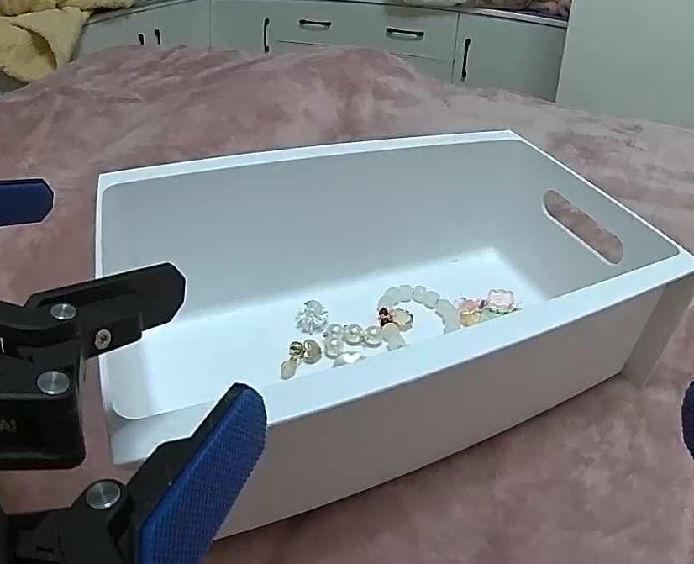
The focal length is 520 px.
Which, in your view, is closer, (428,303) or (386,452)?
(386,452)

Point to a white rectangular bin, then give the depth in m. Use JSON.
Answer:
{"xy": [392, 433], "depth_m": 0.204}

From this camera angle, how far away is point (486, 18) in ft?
4.604

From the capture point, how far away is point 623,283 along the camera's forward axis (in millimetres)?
215

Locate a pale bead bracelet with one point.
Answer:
(422, 303)

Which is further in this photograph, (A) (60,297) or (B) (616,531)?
(B) (616,531)

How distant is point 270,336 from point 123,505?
247 millimetres

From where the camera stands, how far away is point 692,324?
0.315 meters

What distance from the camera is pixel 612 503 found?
0.718 ft

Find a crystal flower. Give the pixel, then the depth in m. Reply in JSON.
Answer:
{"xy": [310, 317], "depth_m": 0.335}

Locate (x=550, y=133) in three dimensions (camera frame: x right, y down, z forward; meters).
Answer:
(0.257, -0.191, 0.605)

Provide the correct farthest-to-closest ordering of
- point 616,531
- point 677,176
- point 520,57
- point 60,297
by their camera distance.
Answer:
point 520,57
point 677,176
point 616,531
point 60,297

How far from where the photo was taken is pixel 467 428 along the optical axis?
233mm

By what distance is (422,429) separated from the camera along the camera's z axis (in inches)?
8.45

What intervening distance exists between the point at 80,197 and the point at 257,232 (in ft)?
0.607

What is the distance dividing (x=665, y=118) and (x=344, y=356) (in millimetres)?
1158

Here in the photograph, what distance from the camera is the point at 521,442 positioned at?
0.257 meters

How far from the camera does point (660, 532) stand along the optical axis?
20.2 centimetres

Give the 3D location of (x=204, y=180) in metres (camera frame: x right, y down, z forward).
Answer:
(-0.081, -0.054, 0.279)

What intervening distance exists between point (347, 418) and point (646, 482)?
170mm
